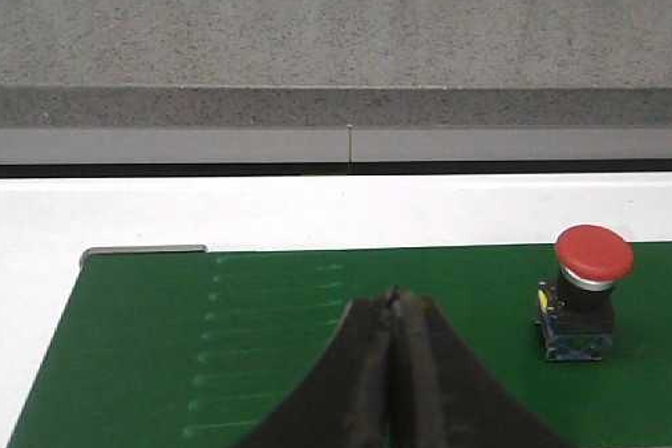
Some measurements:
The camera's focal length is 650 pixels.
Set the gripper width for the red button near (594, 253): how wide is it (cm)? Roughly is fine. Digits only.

4

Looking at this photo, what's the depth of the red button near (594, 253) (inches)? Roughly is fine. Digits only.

13

